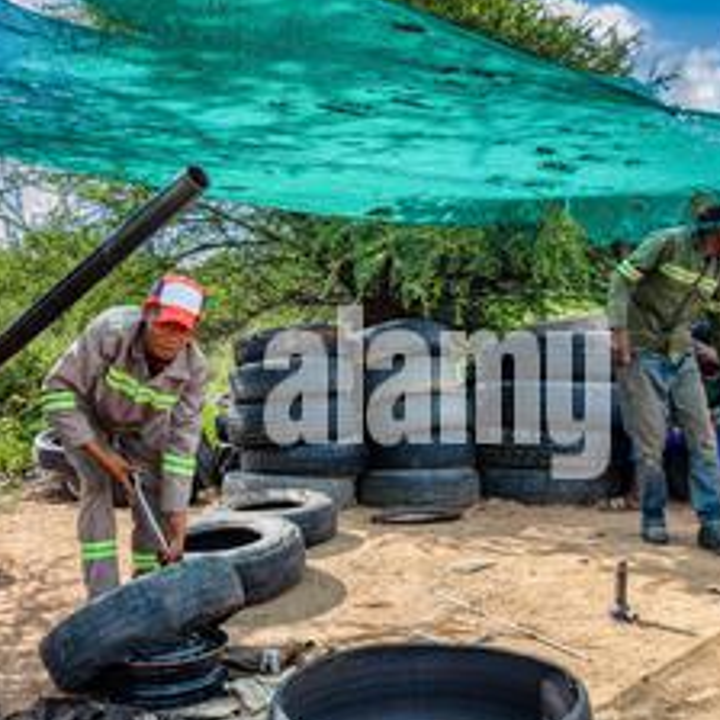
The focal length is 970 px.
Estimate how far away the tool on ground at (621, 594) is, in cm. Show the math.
Opposite edges: (618, 560), (628, 622)
Real span ≈ 30.9 cm
Span in pixels = √((628 - 618)² + (622 - 560)²) = 63 px
Distance from the camera = focal length × real span / span in pixels = 970 × 30.9 / 63 = 475.8 cm
